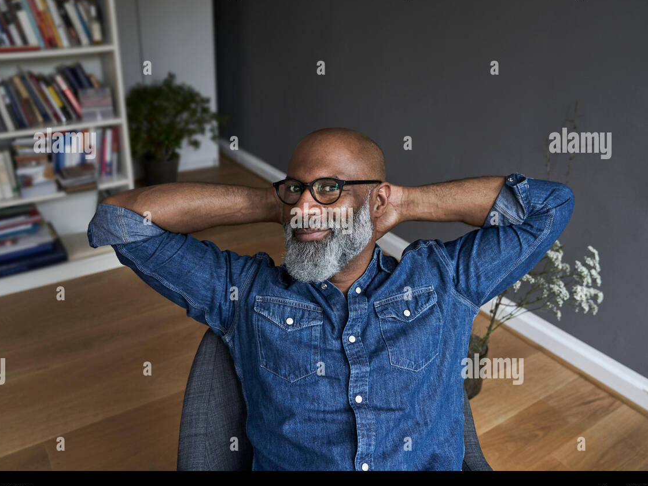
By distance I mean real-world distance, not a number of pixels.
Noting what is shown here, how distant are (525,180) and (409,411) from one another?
58 centimetres

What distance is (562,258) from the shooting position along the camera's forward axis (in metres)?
2.48

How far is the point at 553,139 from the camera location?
7.68ft

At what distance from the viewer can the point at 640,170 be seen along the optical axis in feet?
6.90

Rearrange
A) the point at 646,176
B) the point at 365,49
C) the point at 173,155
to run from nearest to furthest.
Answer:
the point at 646,176 → the point at 365,49 → the point at 173,155

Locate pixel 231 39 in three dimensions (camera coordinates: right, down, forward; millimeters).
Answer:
(-711, -1555, 4576)

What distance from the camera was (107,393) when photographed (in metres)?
2.37

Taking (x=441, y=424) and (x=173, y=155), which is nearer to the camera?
(x=441, y=424)

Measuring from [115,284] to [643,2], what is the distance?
8.63 feet

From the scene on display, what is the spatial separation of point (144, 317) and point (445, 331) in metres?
1.87

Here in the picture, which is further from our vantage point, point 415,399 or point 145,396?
point 145,396

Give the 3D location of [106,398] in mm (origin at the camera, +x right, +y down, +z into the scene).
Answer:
(-858, 612, 2345)

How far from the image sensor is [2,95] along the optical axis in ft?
9.39

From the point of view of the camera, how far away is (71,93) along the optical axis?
3089 millimetres

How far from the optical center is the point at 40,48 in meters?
2.90

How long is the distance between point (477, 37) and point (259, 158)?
230 cm

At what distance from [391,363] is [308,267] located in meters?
0.27

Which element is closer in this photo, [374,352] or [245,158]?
[374,352]

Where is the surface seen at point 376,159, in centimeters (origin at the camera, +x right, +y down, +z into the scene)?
(12, -19, 136)

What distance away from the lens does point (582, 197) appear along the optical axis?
2323 millimetres

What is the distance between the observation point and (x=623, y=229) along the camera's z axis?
2.21 m

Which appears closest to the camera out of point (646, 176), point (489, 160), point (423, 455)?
point (423, 455)
